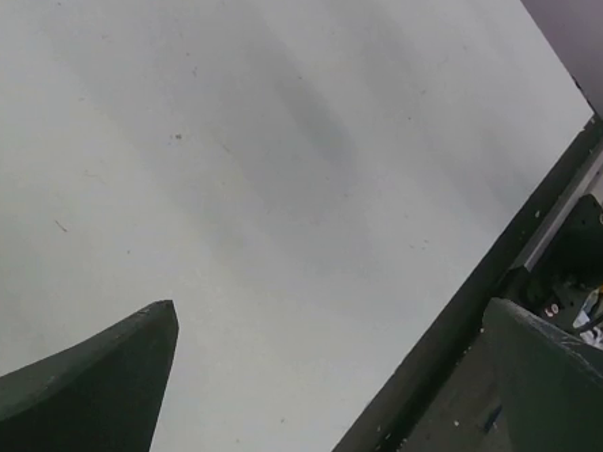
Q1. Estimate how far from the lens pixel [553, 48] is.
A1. Roughly 76.2 cm

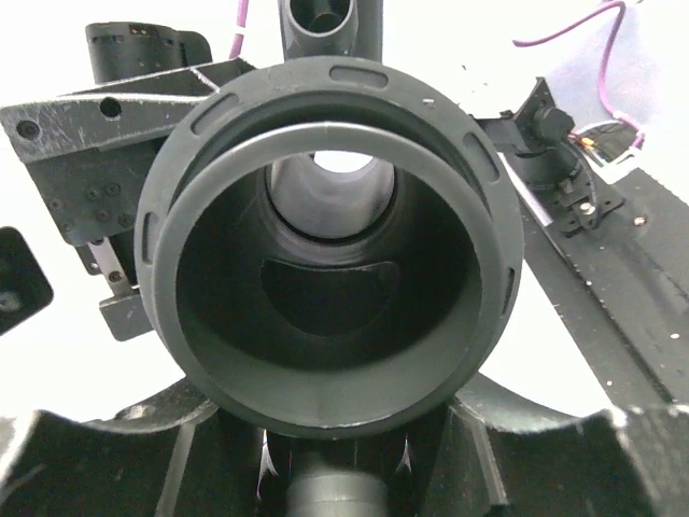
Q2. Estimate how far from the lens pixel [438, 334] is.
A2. Roughly 9.2 cm

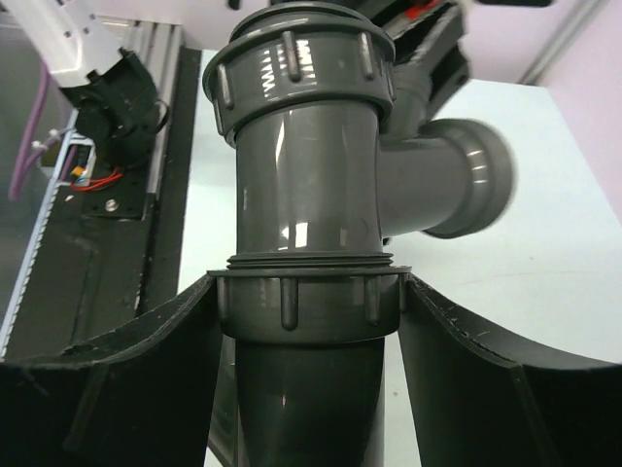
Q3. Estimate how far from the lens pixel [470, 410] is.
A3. Roughly 7.8 cm

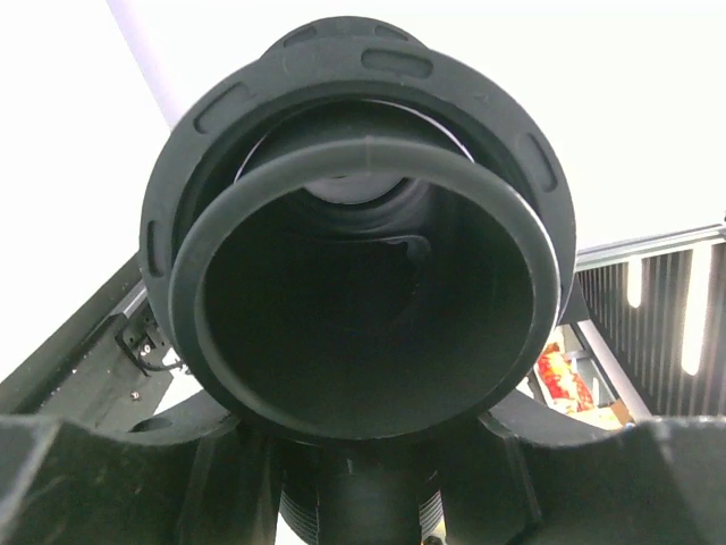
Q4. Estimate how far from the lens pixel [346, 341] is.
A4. Roughly 10.6 cm

